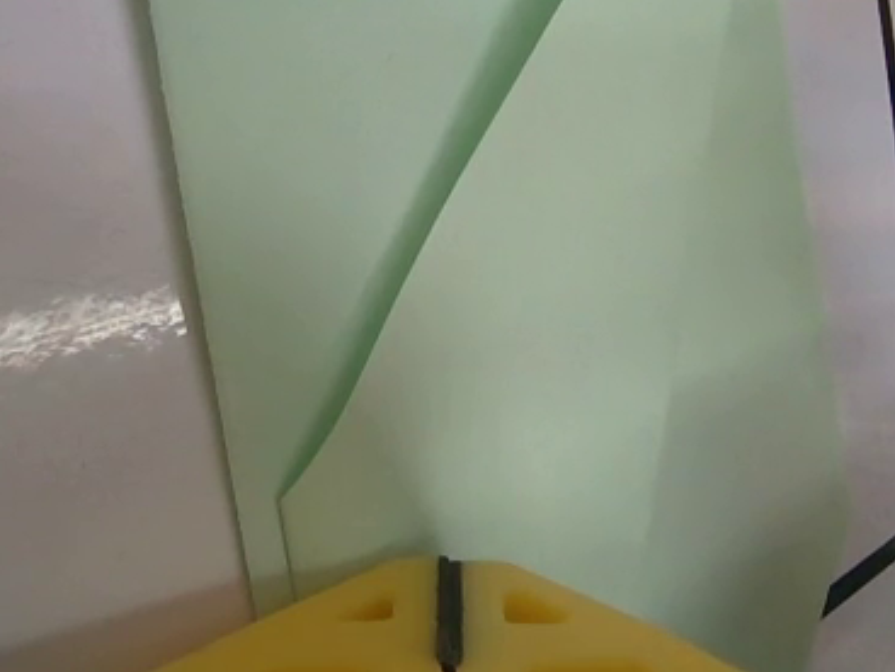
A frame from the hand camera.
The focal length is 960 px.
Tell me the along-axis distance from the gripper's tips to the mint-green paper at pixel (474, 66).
3.3 centimeters or so.
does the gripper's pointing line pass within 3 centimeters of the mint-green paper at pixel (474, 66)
No
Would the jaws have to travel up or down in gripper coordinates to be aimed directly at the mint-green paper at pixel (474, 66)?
Go up.
